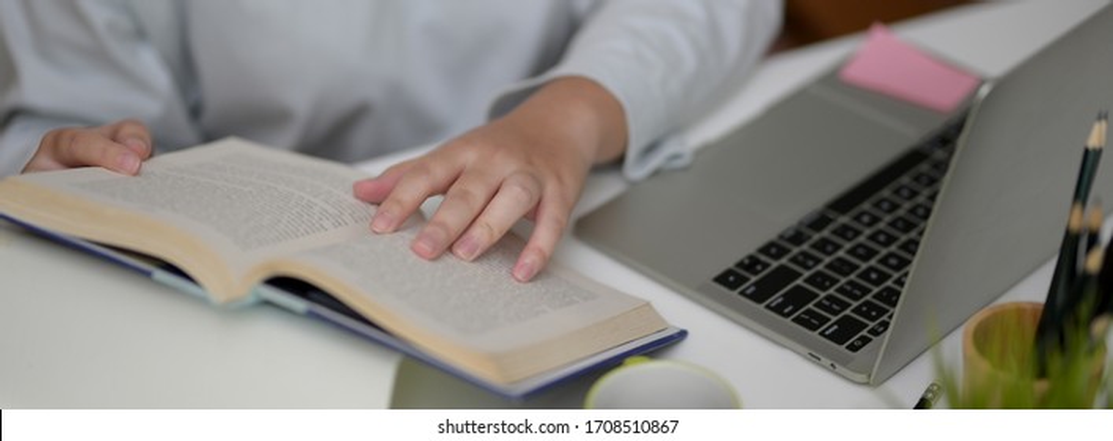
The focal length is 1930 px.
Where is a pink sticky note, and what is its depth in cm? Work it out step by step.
Position in the image: (907, 73)
Edge pixels: (854, 55), (968, 93)
Size in pixels = √((968 - 854)² + (93 - 55)²) = 120 px
True size ≈ 7.3 cm
Distance from the camera = focal length · true size / size in pixels = 1930 · 7.3 / 120 = 117.4 cm
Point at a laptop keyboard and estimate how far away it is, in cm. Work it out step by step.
Position in the image: (849, 251)
Edge pixels: (773, 314), (959, 128)
Size in pixels = √((959 - 773)² + (314 - 128)²) = 263 px
True size ≈ 13.3 cm
Distance from the camera = focal length · true size / size in pixels = 1930 · 13.3 / 263 = 97.6 cm
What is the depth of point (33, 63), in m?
1.075
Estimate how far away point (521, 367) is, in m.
0.826
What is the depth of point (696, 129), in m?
1.127
